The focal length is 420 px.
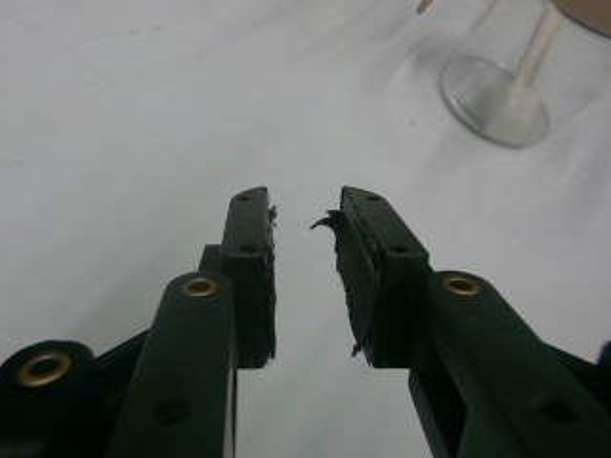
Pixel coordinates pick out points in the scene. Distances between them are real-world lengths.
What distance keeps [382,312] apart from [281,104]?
0.559 ft

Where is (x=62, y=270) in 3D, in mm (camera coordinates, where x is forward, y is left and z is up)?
(157, 97, -16)

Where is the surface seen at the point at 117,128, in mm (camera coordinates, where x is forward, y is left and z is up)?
(193, 91, 48)

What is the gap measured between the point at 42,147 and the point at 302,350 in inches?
5.75

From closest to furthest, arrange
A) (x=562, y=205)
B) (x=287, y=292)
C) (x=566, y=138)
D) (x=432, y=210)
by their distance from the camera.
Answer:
1. (x=287, y=292)
2. (x=432, y=210)
3. (x=562, y=205)
4. (x=566, y=138)

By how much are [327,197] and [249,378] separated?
9.4 centimetres

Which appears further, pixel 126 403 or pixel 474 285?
pixel 474 285

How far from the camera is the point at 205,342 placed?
0.061m

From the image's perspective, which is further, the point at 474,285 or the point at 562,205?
the point at 562,205

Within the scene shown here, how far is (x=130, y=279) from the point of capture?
163mm

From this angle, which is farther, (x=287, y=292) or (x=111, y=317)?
(x=287, y=292)

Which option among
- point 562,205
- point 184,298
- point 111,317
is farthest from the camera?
point 562,205

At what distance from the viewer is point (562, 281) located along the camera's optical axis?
22.0cm

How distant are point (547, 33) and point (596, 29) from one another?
1.9 centimetres

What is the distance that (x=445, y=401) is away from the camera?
0.070 m

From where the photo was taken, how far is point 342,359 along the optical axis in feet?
0.561

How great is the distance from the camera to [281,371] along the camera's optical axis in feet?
0.533

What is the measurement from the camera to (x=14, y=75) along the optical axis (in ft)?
0.630

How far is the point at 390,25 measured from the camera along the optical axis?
0.931ft

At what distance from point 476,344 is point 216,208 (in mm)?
144

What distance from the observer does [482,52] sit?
0.229 meters

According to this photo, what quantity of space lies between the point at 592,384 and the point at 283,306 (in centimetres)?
12.2

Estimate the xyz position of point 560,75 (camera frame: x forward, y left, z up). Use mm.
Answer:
(214, -126, 76)
